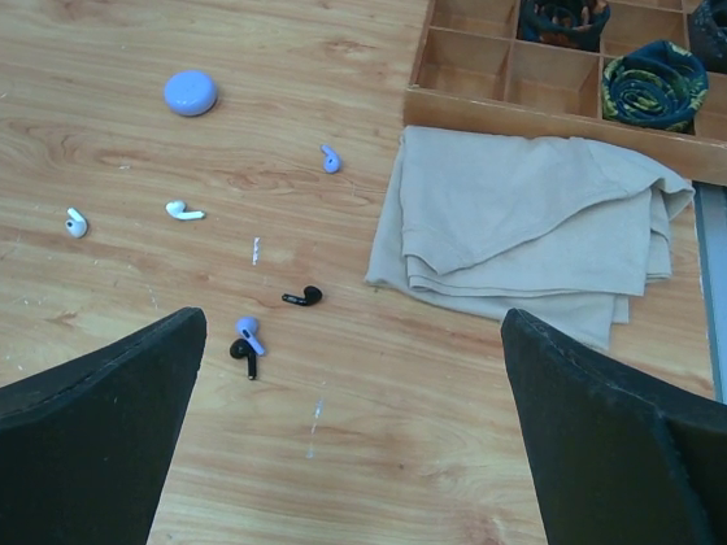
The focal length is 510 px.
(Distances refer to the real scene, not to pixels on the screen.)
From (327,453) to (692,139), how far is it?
1.301 ft

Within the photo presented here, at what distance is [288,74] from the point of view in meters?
0.519

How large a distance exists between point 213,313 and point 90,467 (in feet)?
1.051

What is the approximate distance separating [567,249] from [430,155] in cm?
14.3

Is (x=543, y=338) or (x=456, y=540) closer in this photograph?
(x=543, y=338)

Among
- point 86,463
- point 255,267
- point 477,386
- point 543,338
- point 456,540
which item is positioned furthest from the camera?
point 255,267

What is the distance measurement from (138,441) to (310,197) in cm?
35.8

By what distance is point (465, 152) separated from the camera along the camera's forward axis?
0.445m

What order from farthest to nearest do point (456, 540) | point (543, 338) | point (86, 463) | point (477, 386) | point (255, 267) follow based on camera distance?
point (255, 267) → point (477, 386) → point (456, 540) → point (543, 338) → point (86, 463)

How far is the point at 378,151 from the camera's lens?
0.477m

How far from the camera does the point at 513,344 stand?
142 mm

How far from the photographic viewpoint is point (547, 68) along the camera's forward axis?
486mm

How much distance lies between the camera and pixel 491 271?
39.3 centimetres

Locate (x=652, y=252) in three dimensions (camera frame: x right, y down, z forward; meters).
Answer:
(0.226, -0.016, 0.388)

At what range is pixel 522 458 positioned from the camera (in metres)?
0.360

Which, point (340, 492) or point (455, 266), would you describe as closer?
point (340, 492)

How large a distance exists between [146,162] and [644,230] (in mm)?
434

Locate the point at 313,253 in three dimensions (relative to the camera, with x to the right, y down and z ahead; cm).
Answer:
(-4.2, -1.6, 42.9)

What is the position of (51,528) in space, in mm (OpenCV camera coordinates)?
(-50, 41, 83)

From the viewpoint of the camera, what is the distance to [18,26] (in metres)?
0.547

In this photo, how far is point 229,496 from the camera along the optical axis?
349mm

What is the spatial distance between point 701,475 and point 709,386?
0.404 meters
